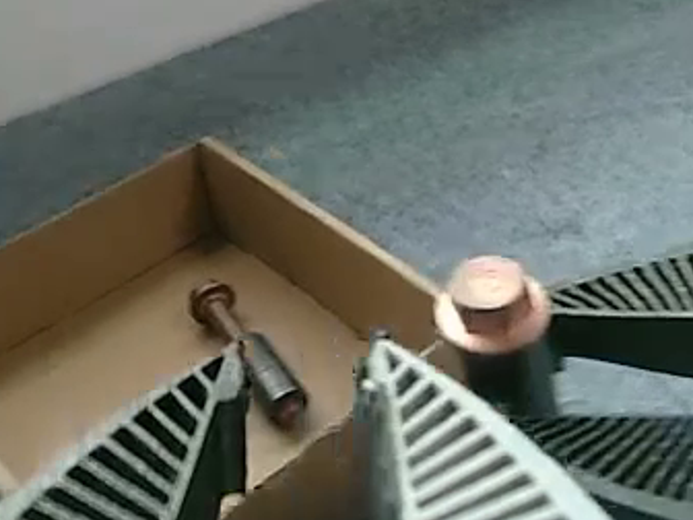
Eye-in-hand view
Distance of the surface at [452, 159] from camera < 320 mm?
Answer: Nope.
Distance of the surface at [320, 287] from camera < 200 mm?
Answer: Nope.
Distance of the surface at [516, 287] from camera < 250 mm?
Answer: Yep.
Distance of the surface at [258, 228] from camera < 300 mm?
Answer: Nope.
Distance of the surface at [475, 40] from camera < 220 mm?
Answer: Nope.
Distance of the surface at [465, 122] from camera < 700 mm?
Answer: Yep.
